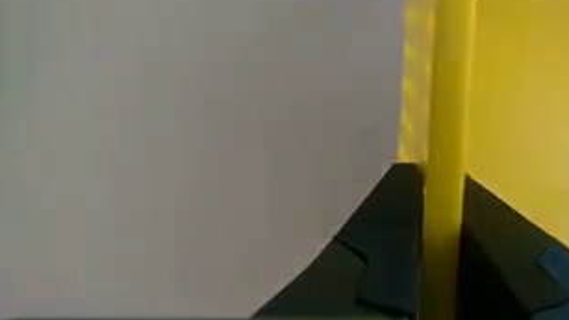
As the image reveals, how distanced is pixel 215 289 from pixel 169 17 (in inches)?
7.00

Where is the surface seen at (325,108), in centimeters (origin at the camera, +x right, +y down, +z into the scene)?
(2.9, -3.6, 41.4)

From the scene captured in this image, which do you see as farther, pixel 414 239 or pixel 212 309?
pixel 212 309

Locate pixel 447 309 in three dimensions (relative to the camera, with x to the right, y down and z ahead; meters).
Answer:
(0.023, 0.021, 0.085)

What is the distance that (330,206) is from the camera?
409 mm

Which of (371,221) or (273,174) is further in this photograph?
(273,174)

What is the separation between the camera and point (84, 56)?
396mm

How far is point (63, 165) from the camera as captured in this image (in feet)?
1.278

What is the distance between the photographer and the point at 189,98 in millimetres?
402

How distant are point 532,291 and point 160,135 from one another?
353 mm

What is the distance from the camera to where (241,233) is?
400 millimetres

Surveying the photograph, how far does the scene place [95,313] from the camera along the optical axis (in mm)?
385

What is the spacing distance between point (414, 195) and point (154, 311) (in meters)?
0.327

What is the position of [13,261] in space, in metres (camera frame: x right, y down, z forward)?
(-0.153, 0.057, 0.382)

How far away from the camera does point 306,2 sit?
41.8 cm

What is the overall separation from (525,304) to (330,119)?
356 millimetres

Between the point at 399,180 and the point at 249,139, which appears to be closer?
the point at 399,180

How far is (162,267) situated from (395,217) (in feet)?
1.075

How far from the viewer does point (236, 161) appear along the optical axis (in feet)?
1.323

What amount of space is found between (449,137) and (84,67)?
1.154 ft

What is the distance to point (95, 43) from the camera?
0.397m
